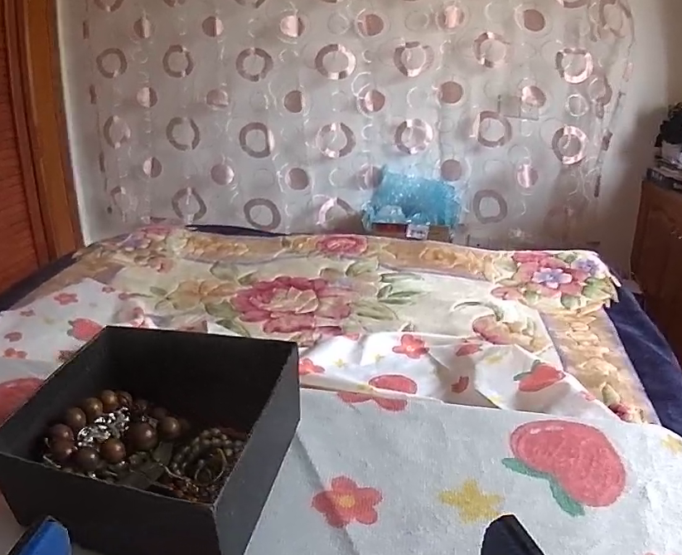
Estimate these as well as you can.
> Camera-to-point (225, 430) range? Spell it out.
Twenty-six centimetres.
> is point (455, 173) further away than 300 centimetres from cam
Nope.
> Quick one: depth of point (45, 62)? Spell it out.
One hundred eighty-four centimetres.
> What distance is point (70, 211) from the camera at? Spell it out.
Two hundred fifteen centimetres.
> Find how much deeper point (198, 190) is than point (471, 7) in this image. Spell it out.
Thirty-nine centimetres.
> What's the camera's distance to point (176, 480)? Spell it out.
Twenty-four centimetres.
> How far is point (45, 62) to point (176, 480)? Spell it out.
Two hundred twenty-six centimetres.
